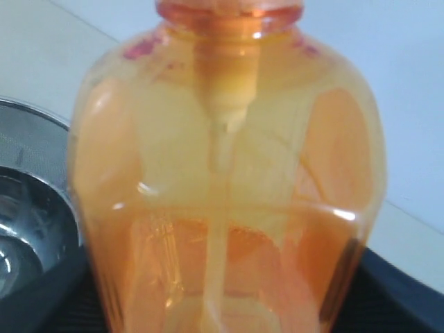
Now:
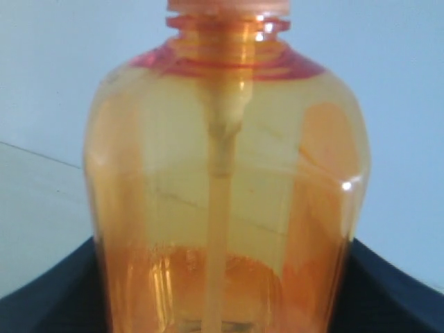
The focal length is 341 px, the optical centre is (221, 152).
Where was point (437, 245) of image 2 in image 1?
out of view
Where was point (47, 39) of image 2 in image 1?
out of view
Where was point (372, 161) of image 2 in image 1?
out of view
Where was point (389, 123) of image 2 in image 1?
out of view
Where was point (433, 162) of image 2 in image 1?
out of view
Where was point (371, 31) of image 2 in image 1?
out of view
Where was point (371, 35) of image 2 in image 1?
out of view
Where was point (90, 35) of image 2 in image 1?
out of view
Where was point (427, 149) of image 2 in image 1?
out of view
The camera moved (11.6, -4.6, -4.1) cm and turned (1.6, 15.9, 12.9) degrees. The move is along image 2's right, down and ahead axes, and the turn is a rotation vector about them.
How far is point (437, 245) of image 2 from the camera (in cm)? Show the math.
In image 1: out of view, so can't triangulate
Estimated depth ~ 45.2 cm
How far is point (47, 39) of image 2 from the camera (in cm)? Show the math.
In image 1: out of view, so can't triangulate
Estimated depth ~ 40.9 cm
